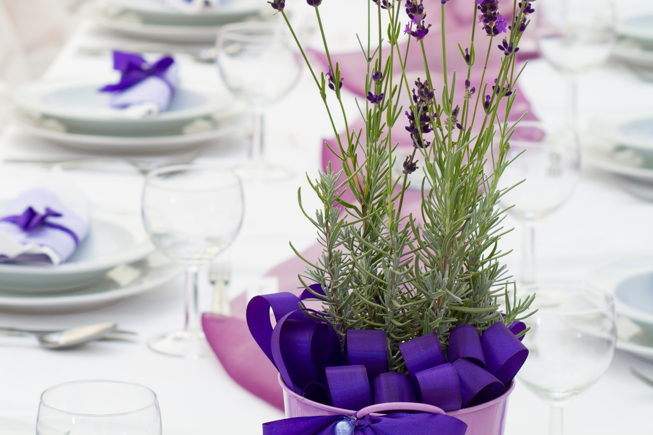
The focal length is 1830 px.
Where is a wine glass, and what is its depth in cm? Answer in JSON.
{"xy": [192, 235], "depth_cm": 160.1}
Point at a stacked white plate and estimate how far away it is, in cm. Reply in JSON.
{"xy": [32, 283], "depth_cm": 171.8}
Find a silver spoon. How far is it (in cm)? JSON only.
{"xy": [41, 336], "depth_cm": 165.7}
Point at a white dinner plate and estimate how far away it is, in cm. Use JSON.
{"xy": [39, 303], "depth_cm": 168.5}
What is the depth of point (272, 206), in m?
1.927
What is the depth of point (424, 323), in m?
1.318
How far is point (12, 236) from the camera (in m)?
1.725
